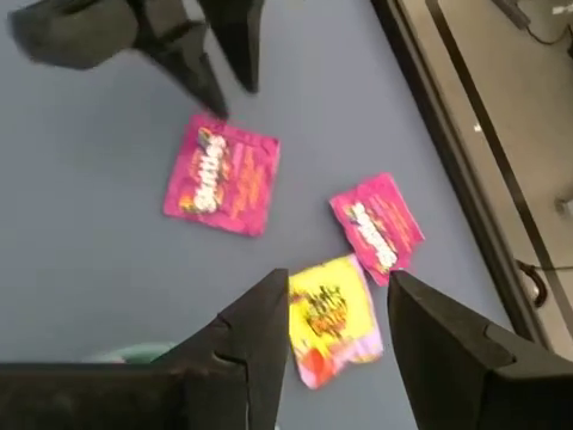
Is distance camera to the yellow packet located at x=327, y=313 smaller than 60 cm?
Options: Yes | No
Yes
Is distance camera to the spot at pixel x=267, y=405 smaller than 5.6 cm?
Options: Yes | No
No
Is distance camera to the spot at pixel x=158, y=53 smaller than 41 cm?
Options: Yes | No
Yes
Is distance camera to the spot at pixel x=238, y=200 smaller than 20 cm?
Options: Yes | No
No
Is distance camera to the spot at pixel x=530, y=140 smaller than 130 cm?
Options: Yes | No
No
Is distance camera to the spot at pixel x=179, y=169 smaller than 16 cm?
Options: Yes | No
No
